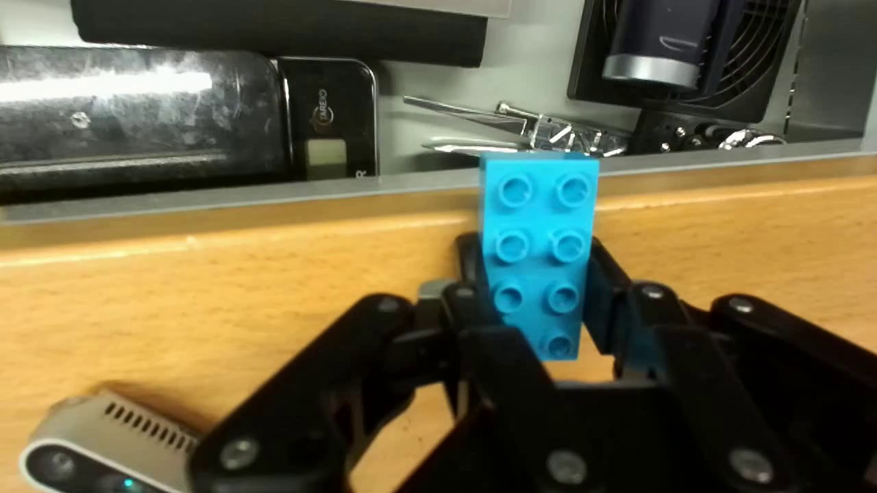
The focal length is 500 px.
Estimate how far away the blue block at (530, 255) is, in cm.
15.6
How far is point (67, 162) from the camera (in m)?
0.276
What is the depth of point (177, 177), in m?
0.284
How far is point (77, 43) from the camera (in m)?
0.267
